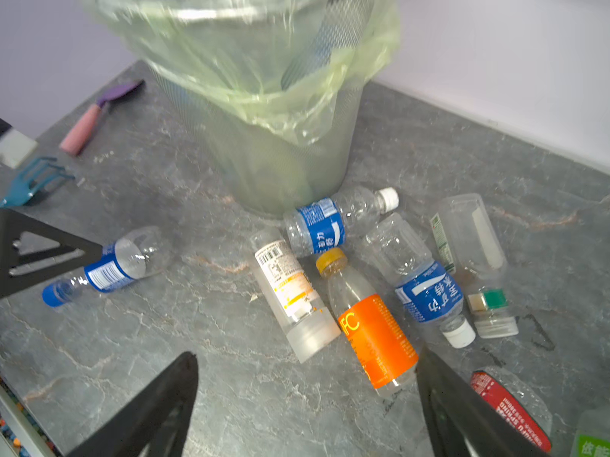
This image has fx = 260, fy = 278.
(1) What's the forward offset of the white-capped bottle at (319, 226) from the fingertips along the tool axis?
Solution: 0.232 meters from the fingertips.
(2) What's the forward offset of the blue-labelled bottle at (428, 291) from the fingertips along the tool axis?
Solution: 0.161 meters from the fingertips.
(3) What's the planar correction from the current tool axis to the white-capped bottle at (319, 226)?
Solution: Move the gripper 0.020 meters right and 0.069 meters down.
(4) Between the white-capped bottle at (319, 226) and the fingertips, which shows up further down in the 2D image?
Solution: The fingertips are further down in the 2D image.
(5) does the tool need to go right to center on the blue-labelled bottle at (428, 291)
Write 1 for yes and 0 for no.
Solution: 1
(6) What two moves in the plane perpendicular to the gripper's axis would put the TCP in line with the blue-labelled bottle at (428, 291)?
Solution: Shift 0.140 meters right and 0.110 meters down.
